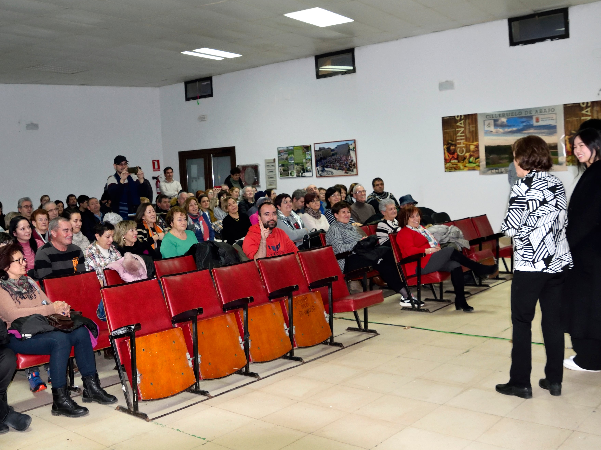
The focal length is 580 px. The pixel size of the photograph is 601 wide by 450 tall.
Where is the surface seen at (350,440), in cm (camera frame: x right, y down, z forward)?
(26, 116, 317)

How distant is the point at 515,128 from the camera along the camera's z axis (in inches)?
369

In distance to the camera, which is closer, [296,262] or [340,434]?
[340,434]

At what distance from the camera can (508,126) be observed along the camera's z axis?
942cm

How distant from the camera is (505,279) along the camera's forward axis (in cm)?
739

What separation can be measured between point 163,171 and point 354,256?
819 centimetres

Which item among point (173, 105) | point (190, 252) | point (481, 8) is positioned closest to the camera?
point (190, 252)

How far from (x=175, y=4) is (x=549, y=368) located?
6.18 m

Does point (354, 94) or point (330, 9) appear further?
point (354, 94)

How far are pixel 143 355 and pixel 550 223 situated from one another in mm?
2582

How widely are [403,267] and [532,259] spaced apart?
2.70 m

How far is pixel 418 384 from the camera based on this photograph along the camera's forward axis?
3.97 metres

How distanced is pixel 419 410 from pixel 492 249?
4.26 m

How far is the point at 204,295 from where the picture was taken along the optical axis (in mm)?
4147

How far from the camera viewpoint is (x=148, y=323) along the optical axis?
3769mm

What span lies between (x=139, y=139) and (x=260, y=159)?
3.29m

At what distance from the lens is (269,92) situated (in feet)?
39.6

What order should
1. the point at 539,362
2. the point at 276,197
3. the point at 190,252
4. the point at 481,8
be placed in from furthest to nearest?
the point at 481,8 → the point at 276,197 → the point at 190,252 → the point at 539,362

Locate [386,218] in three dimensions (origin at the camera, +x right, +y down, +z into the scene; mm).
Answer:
(972, -78, 6616)

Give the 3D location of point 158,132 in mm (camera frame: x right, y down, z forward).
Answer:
(-3472, -2271, 13993)

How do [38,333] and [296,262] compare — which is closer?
[38,333]

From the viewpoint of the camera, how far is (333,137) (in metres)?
11.3

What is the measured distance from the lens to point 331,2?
7.85 meters
